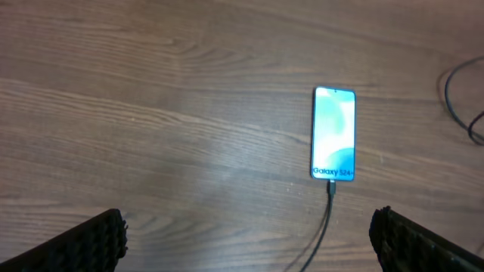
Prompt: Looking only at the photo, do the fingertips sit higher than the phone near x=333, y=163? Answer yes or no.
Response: No

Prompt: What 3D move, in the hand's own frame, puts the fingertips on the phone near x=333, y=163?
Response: Right: 152 millimetres, then down: 148 millimetres, then forward: 277 millimetres

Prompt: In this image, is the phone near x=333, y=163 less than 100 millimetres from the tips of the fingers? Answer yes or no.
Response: No

